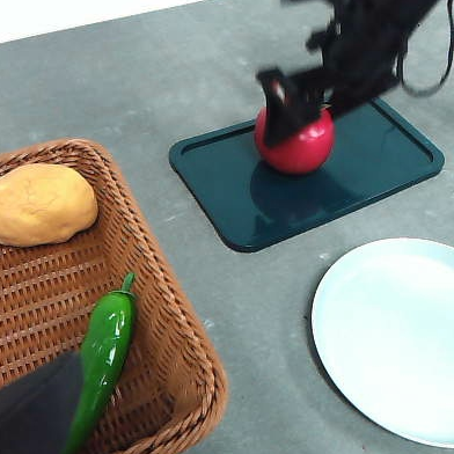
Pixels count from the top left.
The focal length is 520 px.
sideways move to the green chili pepper at column 104, row 358 ... 11.9 cm to the left
